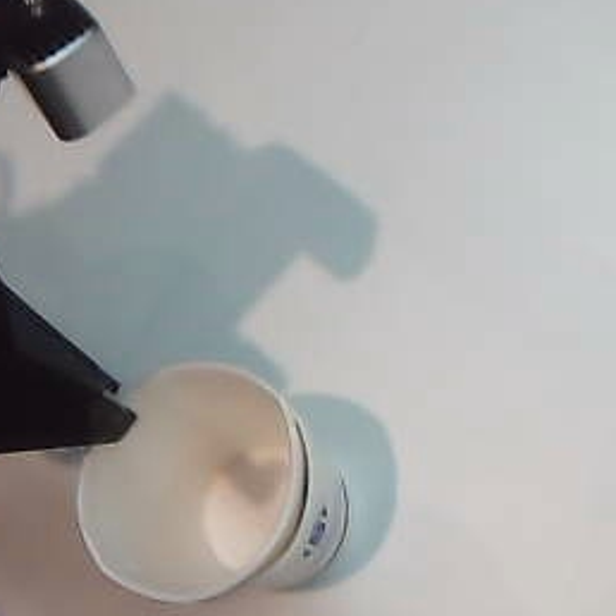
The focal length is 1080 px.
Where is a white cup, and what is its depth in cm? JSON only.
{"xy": [218, 497], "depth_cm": 42.1}
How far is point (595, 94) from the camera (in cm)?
46.6
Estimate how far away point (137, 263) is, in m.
0.484
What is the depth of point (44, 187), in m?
0.506
